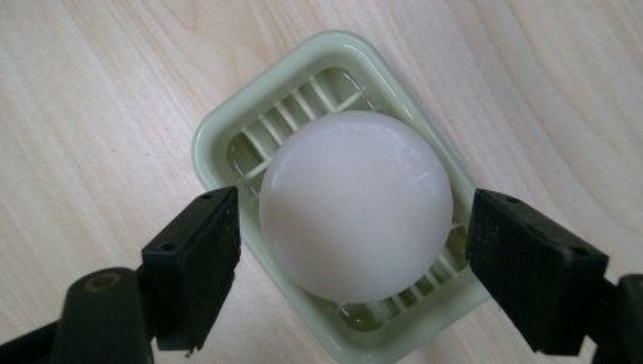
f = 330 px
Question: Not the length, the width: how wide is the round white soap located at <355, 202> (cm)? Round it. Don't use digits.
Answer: six centimetres

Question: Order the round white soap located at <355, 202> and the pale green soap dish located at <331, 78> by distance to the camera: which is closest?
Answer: the round white soap

